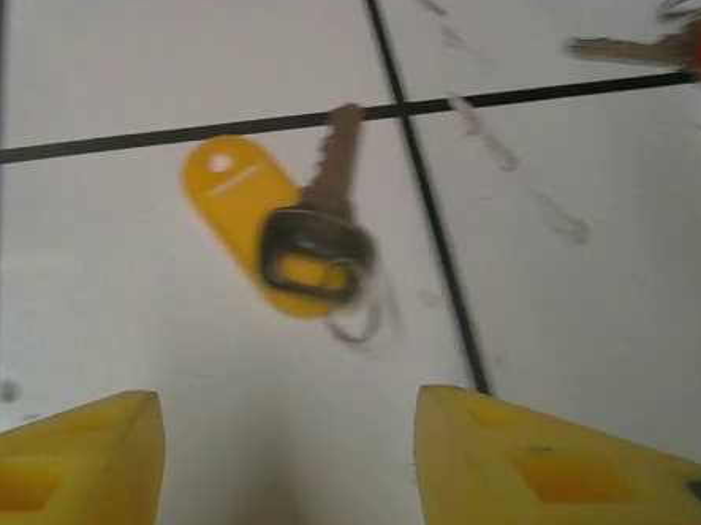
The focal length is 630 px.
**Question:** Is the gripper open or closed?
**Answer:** Open

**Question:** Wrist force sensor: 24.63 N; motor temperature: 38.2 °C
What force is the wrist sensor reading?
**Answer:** 24.63 N

**Question:** Tell me if the yellow tag at <241, 201> is further right than the fingers.
**Answer:** Nope.

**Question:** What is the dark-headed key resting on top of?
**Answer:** A yellow tag

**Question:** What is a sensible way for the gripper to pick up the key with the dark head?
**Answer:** Close the fingers gently around its dark head and lift it slowly.

